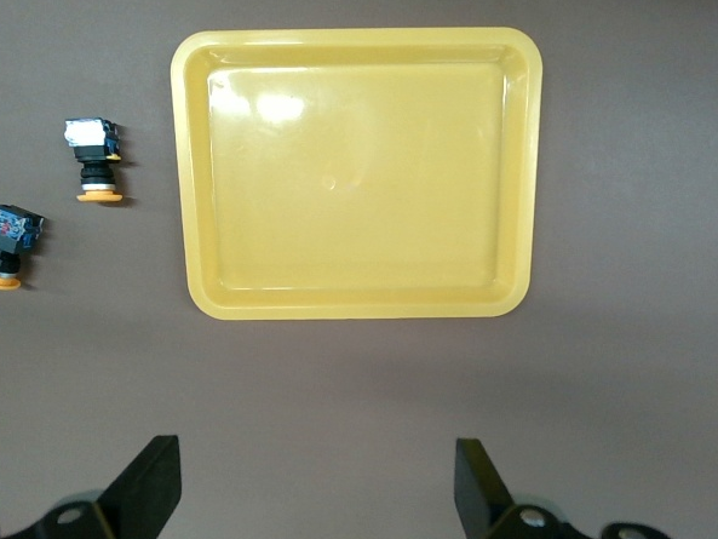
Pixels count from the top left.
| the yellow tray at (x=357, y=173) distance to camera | 46.5 cm. |
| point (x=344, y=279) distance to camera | 48.5 cm. |
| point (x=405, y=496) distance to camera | 52.9 cm. |
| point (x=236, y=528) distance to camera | 53.5 cm. |
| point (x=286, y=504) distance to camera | 53.0 cm. |
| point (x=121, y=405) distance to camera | 50.7 cm. |
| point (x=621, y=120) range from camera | 46.0 cm. |
